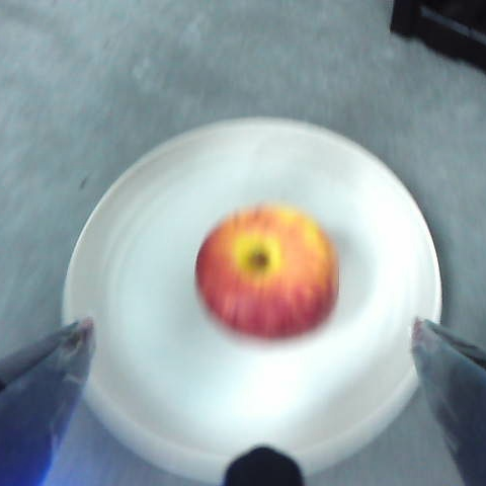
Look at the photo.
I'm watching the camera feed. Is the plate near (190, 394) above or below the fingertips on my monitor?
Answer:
below
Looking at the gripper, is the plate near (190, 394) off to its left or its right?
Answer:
left
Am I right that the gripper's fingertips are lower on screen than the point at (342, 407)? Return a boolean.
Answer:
false
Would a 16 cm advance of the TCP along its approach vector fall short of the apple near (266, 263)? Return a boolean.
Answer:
false
